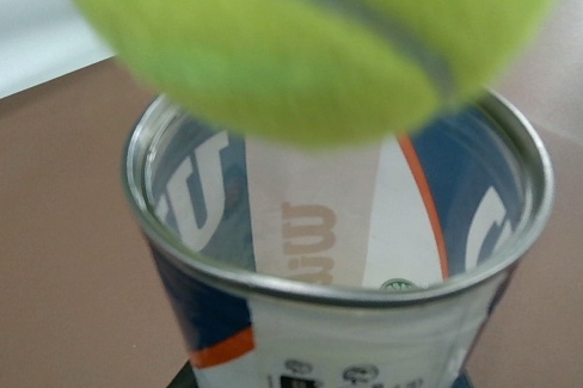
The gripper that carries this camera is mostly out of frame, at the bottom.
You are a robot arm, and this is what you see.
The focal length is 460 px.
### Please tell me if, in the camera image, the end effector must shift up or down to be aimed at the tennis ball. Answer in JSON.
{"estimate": "up"}

